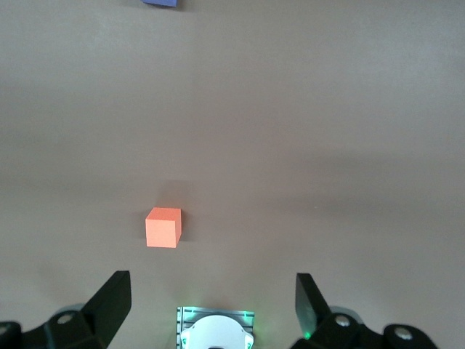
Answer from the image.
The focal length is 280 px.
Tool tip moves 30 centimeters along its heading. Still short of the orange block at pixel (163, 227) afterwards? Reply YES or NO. YES
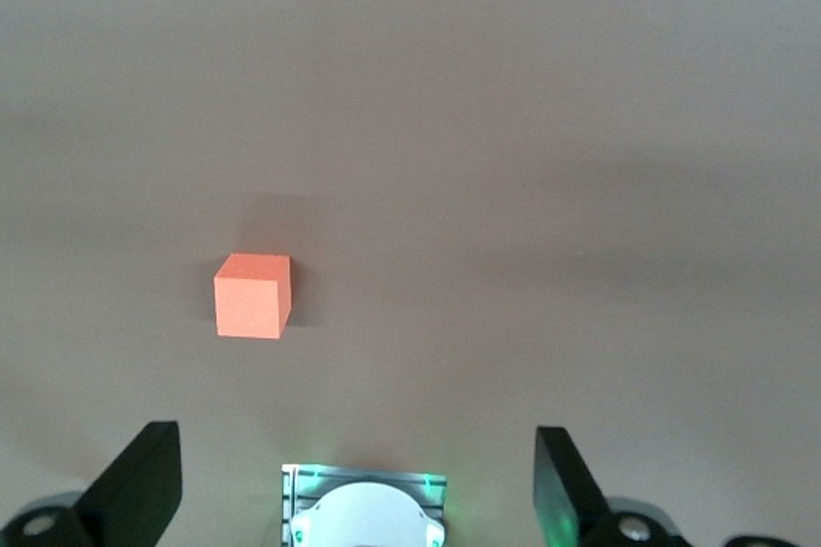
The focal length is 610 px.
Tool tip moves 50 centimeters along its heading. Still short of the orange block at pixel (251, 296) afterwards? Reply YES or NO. NO
